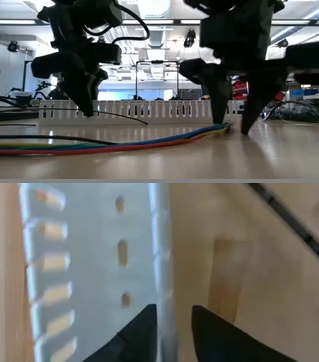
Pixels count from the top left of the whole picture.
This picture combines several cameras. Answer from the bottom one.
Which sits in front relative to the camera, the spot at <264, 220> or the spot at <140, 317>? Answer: the spot at <140, 317>
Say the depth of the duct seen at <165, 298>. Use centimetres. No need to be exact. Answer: 13 cm
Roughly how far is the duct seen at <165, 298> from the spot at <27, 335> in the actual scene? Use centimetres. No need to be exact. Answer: 9 cm
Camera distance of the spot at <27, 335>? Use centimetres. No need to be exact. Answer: 14 cm
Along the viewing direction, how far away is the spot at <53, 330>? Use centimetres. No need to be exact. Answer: 13 cm
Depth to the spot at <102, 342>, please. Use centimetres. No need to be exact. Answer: 13 cm
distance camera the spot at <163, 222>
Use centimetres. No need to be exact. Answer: 12 cm
